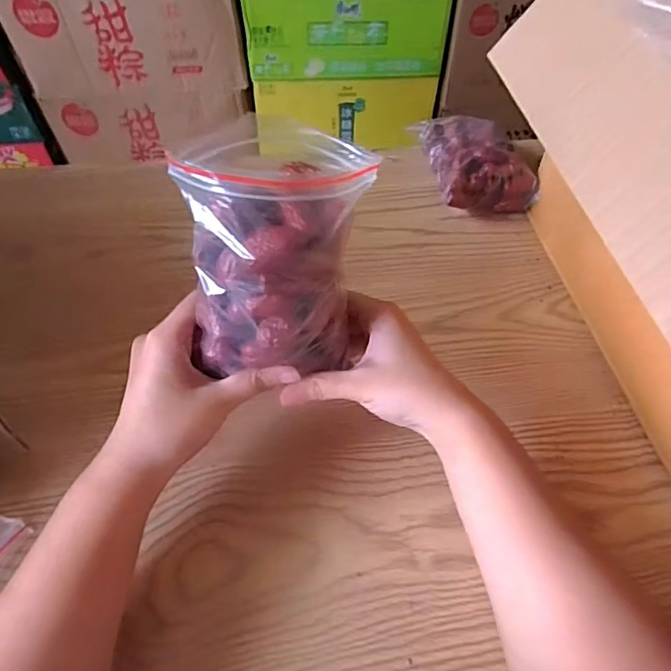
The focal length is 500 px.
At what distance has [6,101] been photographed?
105.3 cm

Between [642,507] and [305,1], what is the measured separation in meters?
0.999

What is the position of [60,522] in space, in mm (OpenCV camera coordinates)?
(-149, 102, 283)

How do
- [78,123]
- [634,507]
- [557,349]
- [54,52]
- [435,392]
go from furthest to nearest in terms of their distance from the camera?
1. [78,123]
2. [54,52]
3. [557,349]
4. [634,507]
5. [435,392]

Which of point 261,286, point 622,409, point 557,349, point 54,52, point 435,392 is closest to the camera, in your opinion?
point 261,286

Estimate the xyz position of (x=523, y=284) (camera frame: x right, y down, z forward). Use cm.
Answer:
(19.8, -5.3, 51.4)

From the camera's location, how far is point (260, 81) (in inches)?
41.64

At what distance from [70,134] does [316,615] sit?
3.784 ft

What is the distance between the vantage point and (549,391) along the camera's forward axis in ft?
1.417

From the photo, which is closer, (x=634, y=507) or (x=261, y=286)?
(x=261, y=286)

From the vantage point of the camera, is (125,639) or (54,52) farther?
(54,52)

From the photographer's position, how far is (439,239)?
558mm

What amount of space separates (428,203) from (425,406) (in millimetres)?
349

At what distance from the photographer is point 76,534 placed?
27.8 centimetres

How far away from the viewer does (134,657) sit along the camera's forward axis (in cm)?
31.6

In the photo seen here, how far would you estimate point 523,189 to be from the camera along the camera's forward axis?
0.553 metres

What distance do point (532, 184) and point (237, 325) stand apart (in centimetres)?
41.1

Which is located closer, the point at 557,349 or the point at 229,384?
the point at 229,384

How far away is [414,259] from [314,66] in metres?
0.703

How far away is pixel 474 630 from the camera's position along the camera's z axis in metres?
0.323

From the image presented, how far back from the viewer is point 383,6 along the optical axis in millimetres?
958

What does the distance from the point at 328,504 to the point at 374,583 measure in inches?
2.47

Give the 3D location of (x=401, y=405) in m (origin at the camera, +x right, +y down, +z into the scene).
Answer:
(0.044, 0.046, 0.325)
